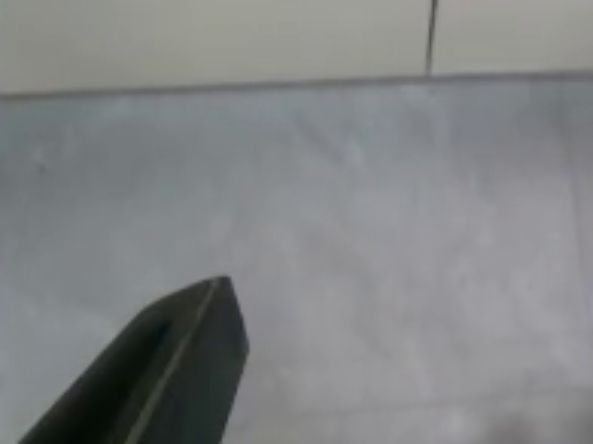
The spot at (418, 174) appears at a camera distance of 0.771 metres.
The spot at (433, 244) appears at a camera distance of 0.758 metres.
The spot at (369, 241) appears at a camera distance of 0.762 metres.
The spot at (299, 59) appears at a camera distance of 0.639 metres.
The spot at (144, 159) appears at a camera distance of 0.790 metres.
The spot at (244, 104) appears at a camera distance of 0.796 metres.
